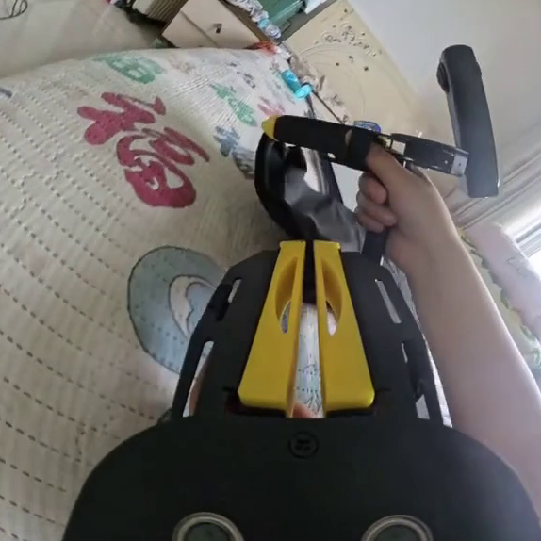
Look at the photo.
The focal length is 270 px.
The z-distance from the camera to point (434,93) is 7.1 ft.
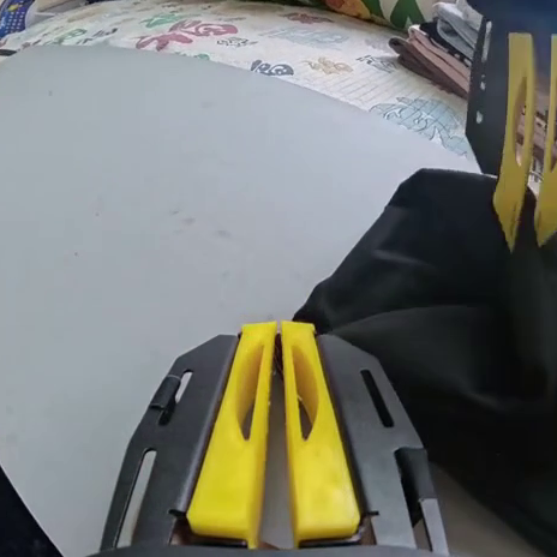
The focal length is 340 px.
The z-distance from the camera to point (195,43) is 2.5 ft.
